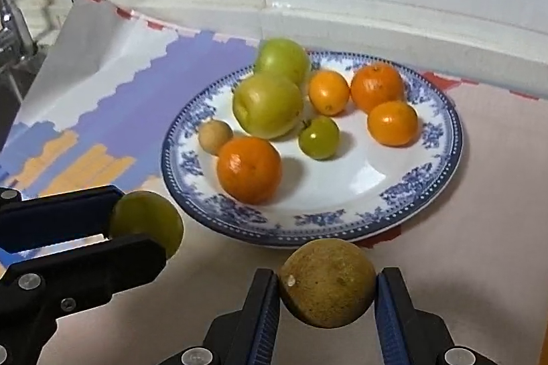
**Question:** Let's figure out how wide the round yellow-brown fruit located at x=326, y=280 is. I need it in cm. Round it.
**Answer:** 3 centimetres

**Question:** At what distance from the camera does the green fruit located at x=266, y=102 appear in cm? Round it.
**Answer:** 28 centimetres

**Question:** As seen in the photo, which lies farther from the camera: the round yellow-brown fruit located at x=326, y=280 or the plate located at x=371, y=187?
**Answer:** the plate

